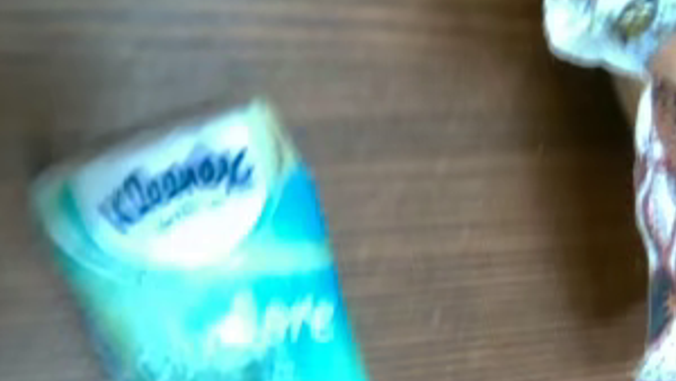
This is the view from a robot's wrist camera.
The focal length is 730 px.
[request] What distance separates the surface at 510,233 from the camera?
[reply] 19.9 cm
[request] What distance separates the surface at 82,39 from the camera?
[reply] 15.1 cm
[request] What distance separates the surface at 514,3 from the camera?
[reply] 19.0 cm
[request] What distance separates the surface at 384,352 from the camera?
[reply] 19.1 cm
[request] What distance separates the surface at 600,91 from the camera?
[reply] 20.4 cm
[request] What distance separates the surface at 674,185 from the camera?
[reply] 17.5 cm
